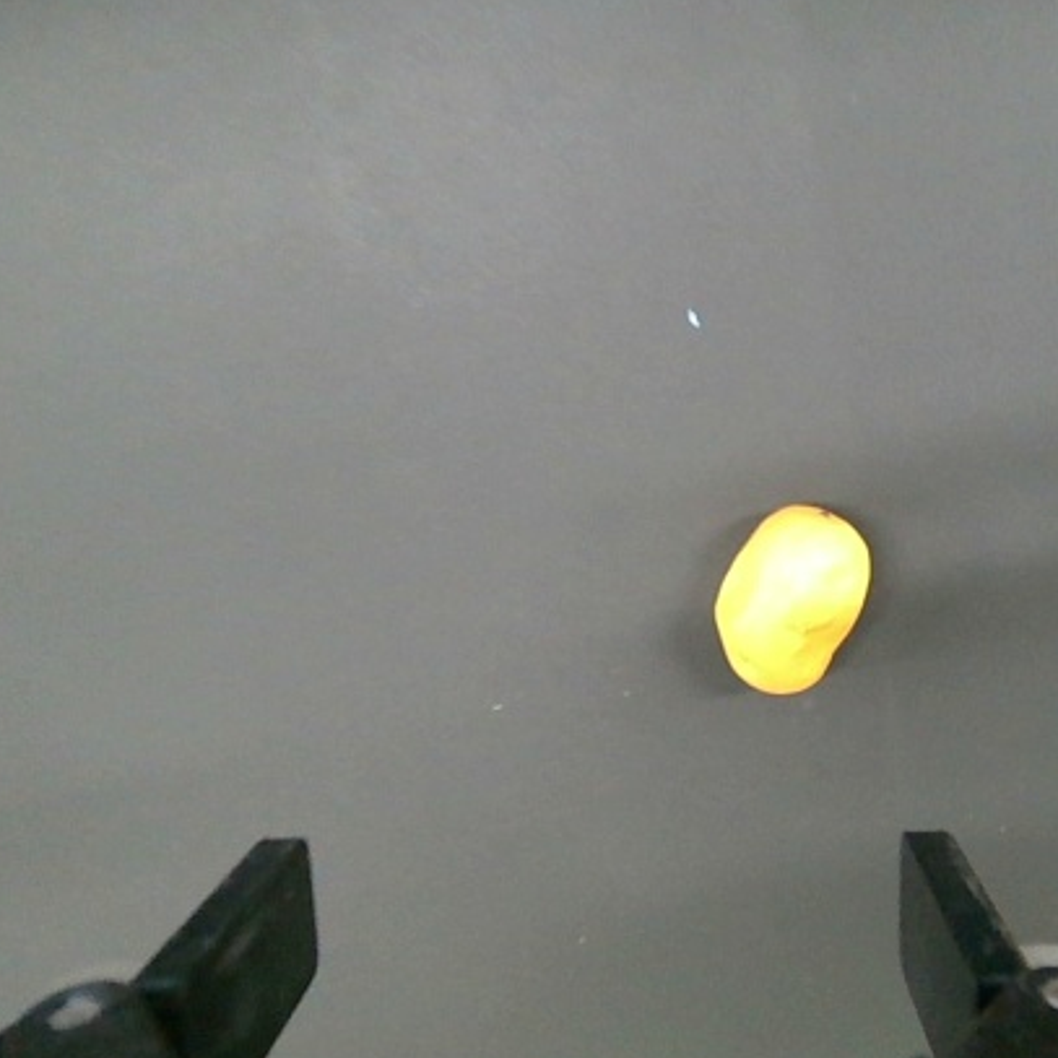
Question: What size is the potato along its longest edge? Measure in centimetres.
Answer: 8.8

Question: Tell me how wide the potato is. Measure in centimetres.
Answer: 6.0

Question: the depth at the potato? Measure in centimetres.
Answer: 44.3

